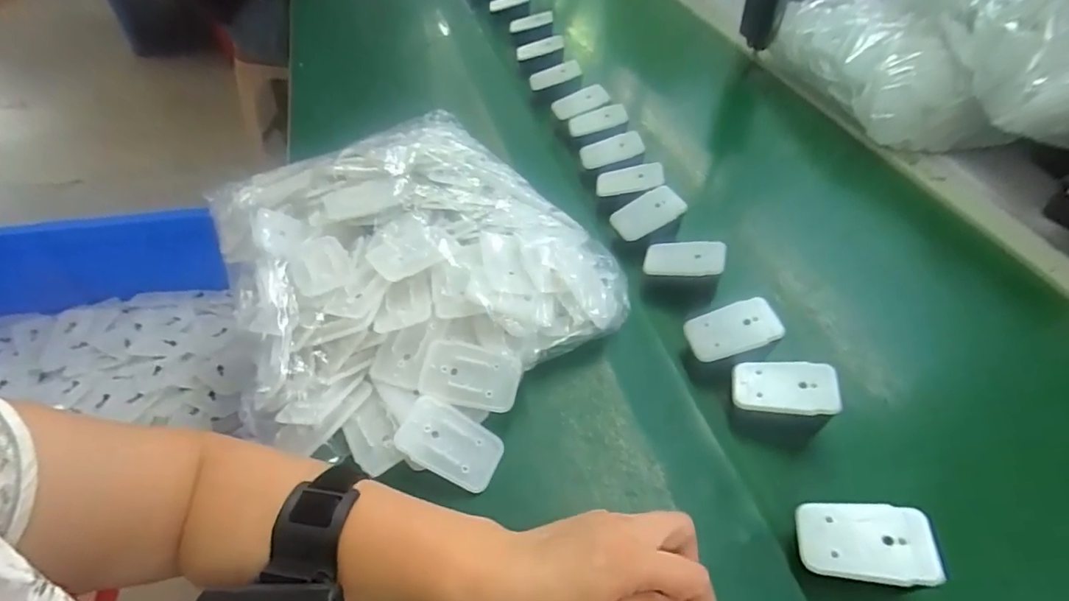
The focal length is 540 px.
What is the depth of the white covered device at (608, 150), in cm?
61.0
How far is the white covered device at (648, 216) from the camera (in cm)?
53.9
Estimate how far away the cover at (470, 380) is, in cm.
38.4
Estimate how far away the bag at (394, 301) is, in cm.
46.2
